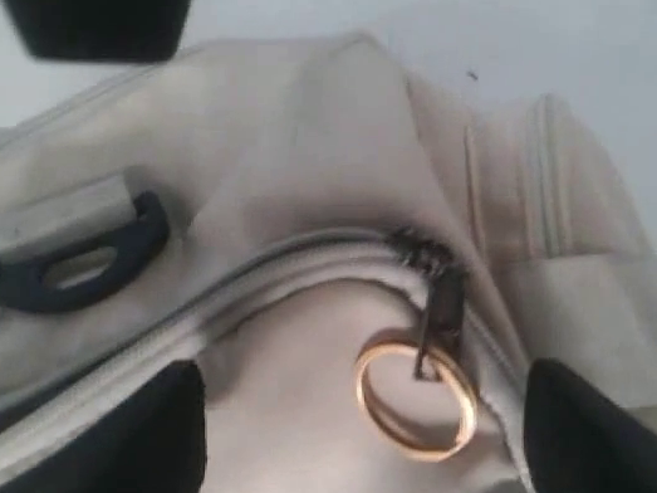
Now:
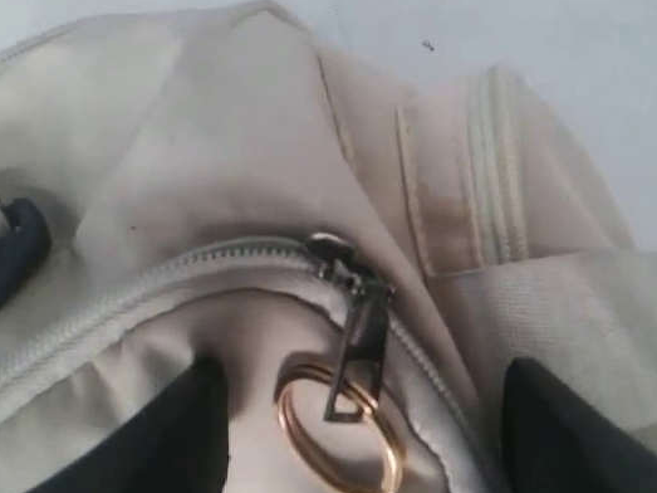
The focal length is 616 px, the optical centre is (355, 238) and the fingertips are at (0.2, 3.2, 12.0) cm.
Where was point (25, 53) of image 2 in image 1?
[159, 70]
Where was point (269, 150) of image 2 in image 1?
[366, 157]
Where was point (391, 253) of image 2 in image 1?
[464, 243]
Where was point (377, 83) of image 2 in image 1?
[449, 106]
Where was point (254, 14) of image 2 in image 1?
[355, 43]
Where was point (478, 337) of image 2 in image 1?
[528, 320]
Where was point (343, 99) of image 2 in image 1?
[425, 118]
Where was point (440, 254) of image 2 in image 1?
[498, 248]
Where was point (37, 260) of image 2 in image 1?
[162, 245]
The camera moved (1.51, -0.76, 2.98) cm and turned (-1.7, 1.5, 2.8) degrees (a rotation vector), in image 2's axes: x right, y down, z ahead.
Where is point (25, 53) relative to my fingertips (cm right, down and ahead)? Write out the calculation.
In image 1: (159, 70)
Lens distortion: small
Corrected for the turn = (159, 70) rotated by (1.7, -1.5, -2.8) degrees = (131, 59)
Shift in x = 131 - 25 = 106 px
Pixels from centre = 131 - 355 = -224 px
Depth = (focal length × move right - pixels from centre × move ahead) / shift = (616 × 1.51 - (-224) × 2.98) / 106 = (930.16 - (-667.52)) / 106 = 1597.68 / 106 = 15.1 cm
Right of the camera = (x - centre x) × depth / focal length = (25 - 355) × 15.1 / 616 = -8.1 cm
Down from the camera = (y - centre y) × depth / focal length = (53 - 238) × 15.1 / 616 = -4.5 cm
From the fingertips = (right, down, depth) - fingertips = (-8.1, -4.5, 15.1) - (0.2, 3.2, 12.0) = (-8.3, -7.7, 3.1) cm
Between the fingers? no
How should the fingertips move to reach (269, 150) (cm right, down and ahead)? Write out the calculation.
In image 1: (366, 157)
Lens distortion: small
Corrected for the turn = (366, 157) rotated by (1.7, -1.5, -2.8) degrees = (345, 138)
Shift in x = 345 - 269 = 76 px
Pixels from centre = 345 - 355 = -10 px
Depth = (focal length × move right - pixels from centre × move ahead) / shift = (616 × 1.51 - (-10) × 2.98) / 76 = (930.16 - (-29.8)) / 76 = 959.96 / 76 = 12.6 cm
Right of the camera = (x - centre x) × depth / focal length = (269 - 355) × 12.6 / 616 = -1.8 cm
Down from the camera = (y - centre y) × depth / focal length = (150 - 238) × 12.6 / 616 = -1.8 cm
From the fingertips = (right, down, depth) - fingertips = (-1.8, -1.8, 12.6) - (0.2, 3.2, 12.0) = (-2.0, -5.0, 0.6) cm
Between the fingers? no
